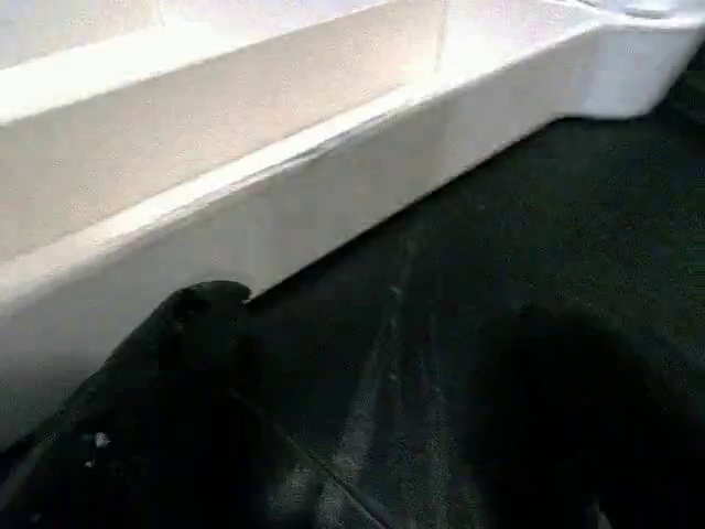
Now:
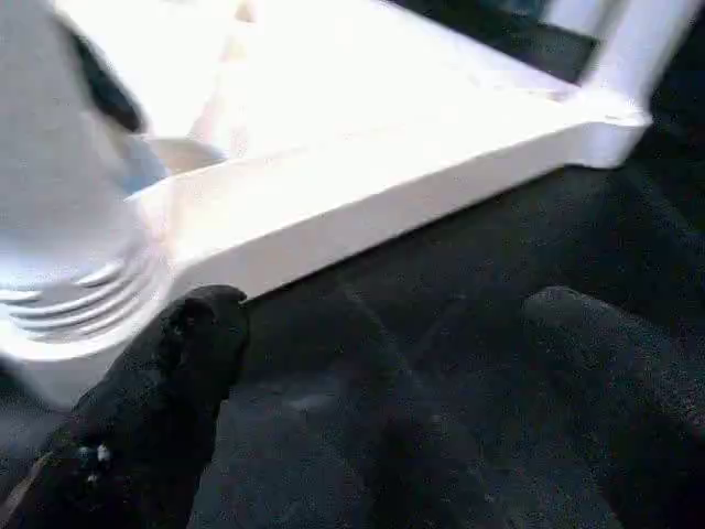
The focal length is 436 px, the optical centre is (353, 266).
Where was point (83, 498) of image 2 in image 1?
on the gripper
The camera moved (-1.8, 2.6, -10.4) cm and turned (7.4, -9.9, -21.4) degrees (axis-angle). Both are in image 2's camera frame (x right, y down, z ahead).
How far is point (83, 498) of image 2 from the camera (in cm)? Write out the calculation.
Same point in image 1: it moves with the camera, so can't triangulate
Estimated depth ≈ 5.6 cm
